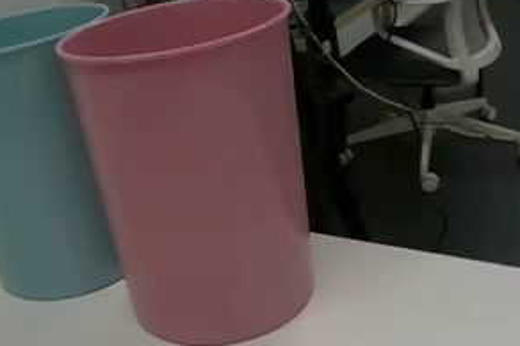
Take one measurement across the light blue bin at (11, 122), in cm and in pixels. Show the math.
Real span ~ 26.4 cm
Opposite edges: (9, 17), (58, 296)
Apparent span = sqrt((58 - 9)**2 + (296 - 17)**2) = 283 px
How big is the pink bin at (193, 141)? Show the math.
Real span ~ 26.6 cm
Opposite edges: (169, 3), (225, 343)
Apparent span = sqrt((225 - 169)**2 + (343 - 3)**2) = 345 px
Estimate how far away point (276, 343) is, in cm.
49.9
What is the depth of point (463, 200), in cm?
228.5
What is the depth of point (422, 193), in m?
2.375
